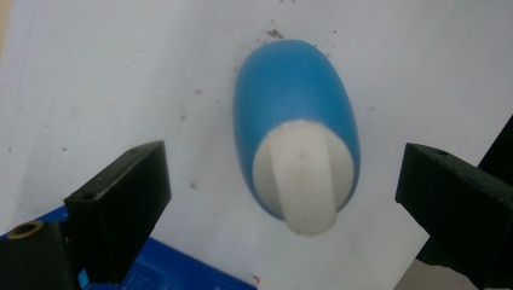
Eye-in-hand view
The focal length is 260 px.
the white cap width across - 3cm.
